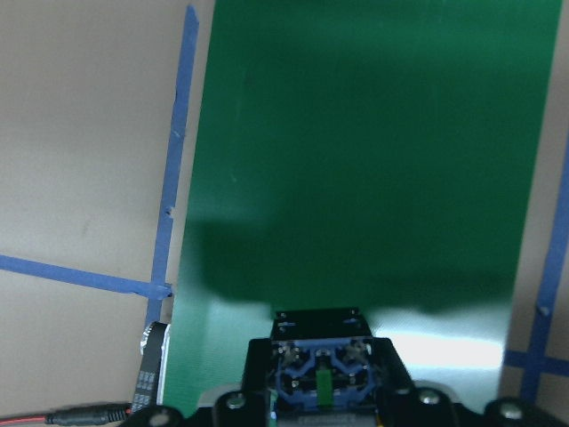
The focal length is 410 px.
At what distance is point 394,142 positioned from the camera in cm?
18.5

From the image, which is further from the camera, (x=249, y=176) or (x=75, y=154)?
(x=75, y=154)

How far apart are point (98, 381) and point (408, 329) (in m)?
0.218

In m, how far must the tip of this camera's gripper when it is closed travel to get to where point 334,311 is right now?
0.021

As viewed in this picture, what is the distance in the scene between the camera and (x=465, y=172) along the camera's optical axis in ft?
0.598

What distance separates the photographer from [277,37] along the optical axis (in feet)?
0.616

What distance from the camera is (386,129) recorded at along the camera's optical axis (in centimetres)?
18.6

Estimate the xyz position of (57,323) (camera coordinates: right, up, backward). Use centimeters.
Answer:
(-15.9, -7.5, -28.6)

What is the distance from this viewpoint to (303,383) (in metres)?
0.123

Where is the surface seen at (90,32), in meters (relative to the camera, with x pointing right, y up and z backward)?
(-0.131, 0.122, -0.274)

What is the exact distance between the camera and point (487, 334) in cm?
18.2

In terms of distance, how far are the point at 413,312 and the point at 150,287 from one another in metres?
0.173

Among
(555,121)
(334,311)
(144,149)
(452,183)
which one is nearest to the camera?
(334,311)

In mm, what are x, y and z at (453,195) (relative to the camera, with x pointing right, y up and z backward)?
(74, 9, -183)

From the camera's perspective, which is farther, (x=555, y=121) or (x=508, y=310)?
(x=555, y=121)

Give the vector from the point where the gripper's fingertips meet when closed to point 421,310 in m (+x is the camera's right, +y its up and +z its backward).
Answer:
(0.048, 0.014, -0.026)

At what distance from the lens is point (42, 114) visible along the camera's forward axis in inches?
11.05

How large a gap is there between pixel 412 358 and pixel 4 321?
0.911ft

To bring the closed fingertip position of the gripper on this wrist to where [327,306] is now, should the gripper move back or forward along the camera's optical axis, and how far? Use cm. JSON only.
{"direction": "forward", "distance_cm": 3.0}

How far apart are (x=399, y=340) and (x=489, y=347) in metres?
0.039

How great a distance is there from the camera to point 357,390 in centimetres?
11.7

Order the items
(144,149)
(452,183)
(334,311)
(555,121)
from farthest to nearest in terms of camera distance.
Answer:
1. (144,149)
2. (555,121)
3. (452,183)
4. (334,311)

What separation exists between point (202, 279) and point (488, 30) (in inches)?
6.68

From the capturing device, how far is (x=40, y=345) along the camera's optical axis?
0.945 ft

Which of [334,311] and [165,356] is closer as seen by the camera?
[334,311]

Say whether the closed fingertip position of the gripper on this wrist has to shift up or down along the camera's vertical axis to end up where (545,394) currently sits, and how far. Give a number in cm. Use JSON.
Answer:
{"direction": "down", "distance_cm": 5.0}
